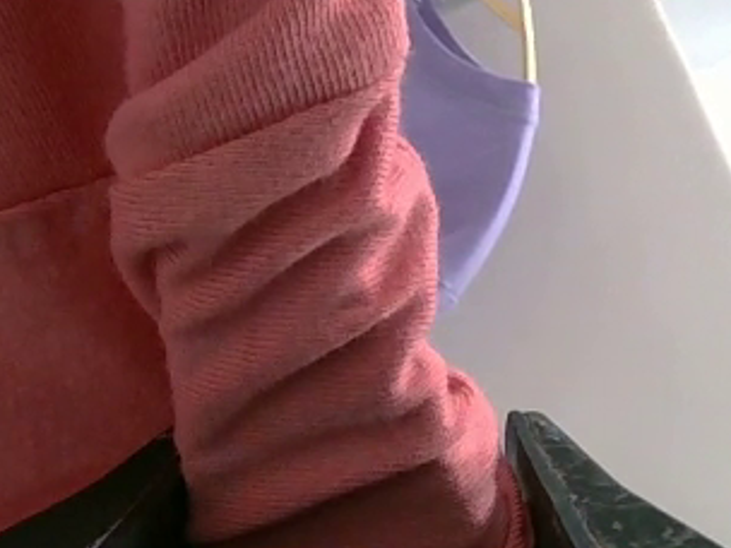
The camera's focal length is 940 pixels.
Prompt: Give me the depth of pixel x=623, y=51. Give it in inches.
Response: The camera sees pixel x=623, y=51 at a depth of 30.1 in.

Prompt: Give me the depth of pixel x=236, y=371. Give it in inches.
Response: The camera sees pixel x=236, y=371 at a depth of 4.1 in.

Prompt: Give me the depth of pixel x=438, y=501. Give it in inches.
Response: The camera sees pixel x=438, y=501 at a depth of 4.3 in.

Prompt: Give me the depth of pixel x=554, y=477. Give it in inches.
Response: The camera sees pixel x=554, y=477 at a depth of 4.3 in.

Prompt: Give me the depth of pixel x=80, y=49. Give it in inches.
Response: The camera sees pixel x=80, y=49 at a depth of 5.8 in.

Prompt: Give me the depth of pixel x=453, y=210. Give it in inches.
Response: The camera sees pixel x=453, y=210 at a depth of 23.8 in.

